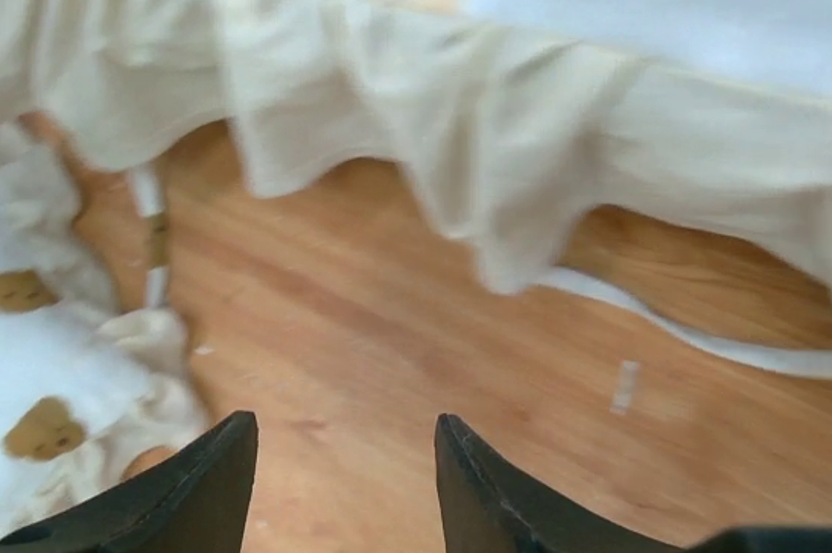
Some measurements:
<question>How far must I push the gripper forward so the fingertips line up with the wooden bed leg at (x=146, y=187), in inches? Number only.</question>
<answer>8.1</answer>
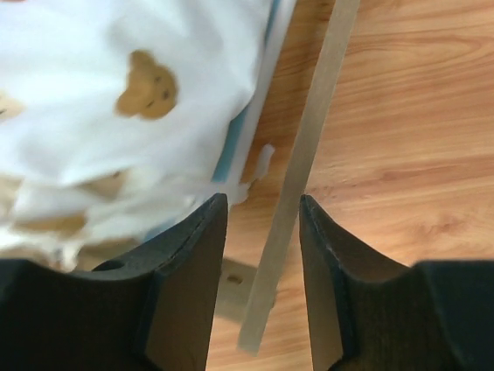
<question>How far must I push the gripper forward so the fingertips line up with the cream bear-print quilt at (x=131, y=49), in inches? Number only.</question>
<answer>2.8</answer>
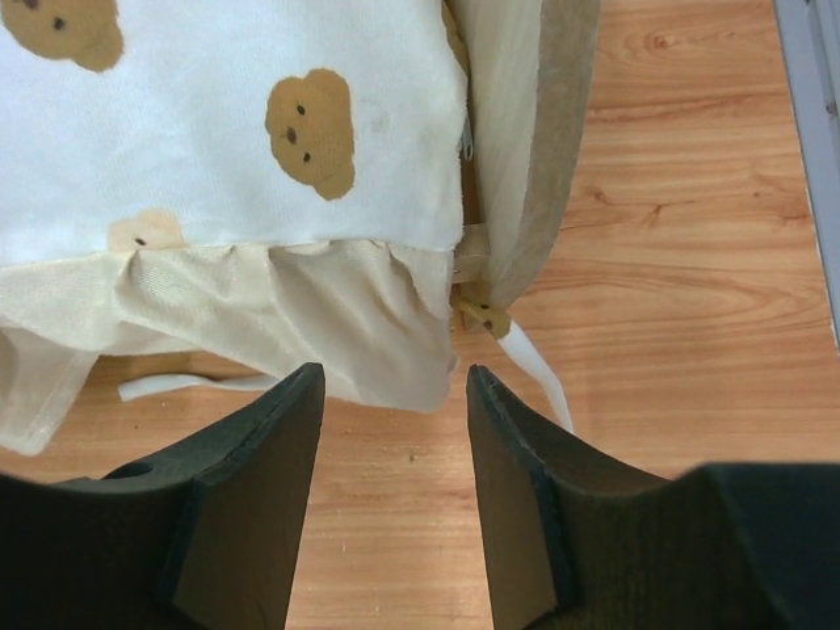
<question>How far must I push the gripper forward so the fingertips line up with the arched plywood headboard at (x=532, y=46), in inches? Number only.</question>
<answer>1.6</answer>
